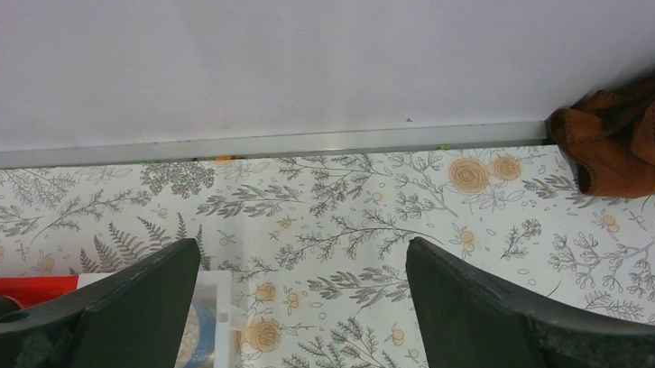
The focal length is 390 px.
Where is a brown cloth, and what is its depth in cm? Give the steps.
Location: (615, 133)
Opposite edges: (612, 92), (633, 197)
Span in pixels = √((633 - 612)² + (197 - 92)²) = 107 px
Physical span ≈ 10.2 cm
Distance from the camera = focal length · physical span / span in pixels = 390 · 10.2 / 107 = 37.2 cm
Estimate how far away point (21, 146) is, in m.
0.445
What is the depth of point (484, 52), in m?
0.325
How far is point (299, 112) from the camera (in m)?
0.403
